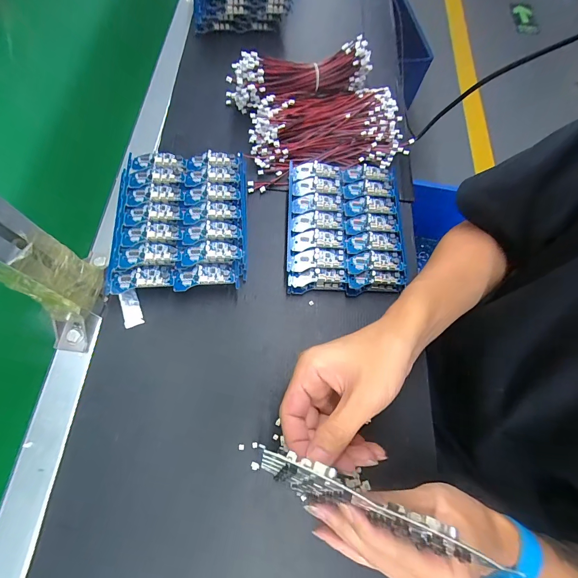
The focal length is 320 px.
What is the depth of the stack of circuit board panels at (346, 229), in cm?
39.9
